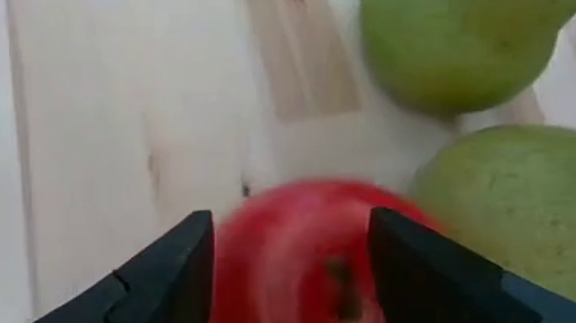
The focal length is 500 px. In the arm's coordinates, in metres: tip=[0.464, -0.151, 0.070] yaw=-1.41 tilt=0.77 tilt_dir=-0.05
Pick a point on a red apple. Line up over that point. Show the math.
Red apple: pixel (310, 302)
Spot straight below the gripper: (280, 241)
Gap right in the picture ≈ 0.006 m
Gap up in the picture ≈ -0.014 m
Picture right, in the arm's axes = (cos(yaw), sin(yaw)) = (cos(-1.41), sin(-1.41)) = (0.160, -0.987)
Picture up, in the arm's axes = (-sin(yaw), cos(yaw)) = (0.987, 0.160)
Move = gap right × picture right + gap up × picture up = 0.006 × (0.160, -0.987) + (-0.014) × (0.987, 0.160) = (-0.013, -0.008) m
Goal = tip + move = (0.464, -0.151) + (-0.013, -0.008) = (0.451, -0.159) m
Length of the move = √((-0.013)² + (-0.008)²) = 0.015 m
Lined up to begin with (within 0.02 m)? 0.015 < 0.02, so yes
